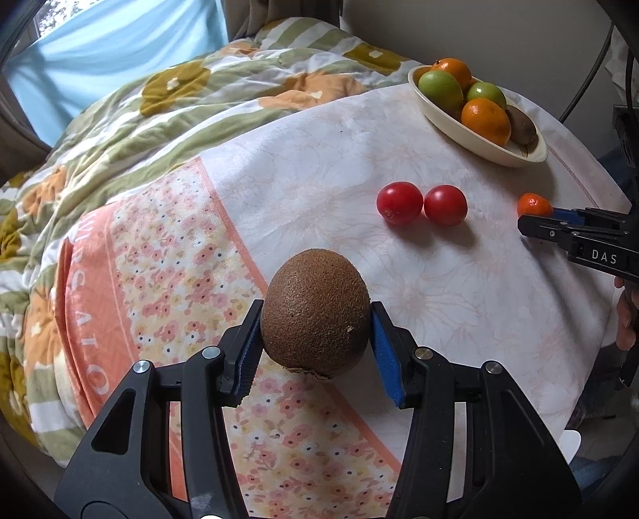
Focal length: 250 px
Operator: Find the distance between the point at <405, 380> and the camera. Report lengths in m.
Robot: 0.067 m.
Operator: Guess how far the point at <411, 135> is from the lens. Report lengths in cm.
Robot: 21.5 cm.
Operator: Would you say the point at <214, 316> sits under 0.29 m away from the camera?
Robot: Yes.
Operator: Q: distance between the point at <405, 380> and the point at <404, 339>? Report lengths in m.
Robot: 0.020 m.
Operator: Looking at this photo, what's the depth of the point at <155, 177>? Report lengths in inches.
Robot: 17.6 in.
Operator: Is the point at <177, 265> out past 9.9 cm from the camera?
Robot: Yes.
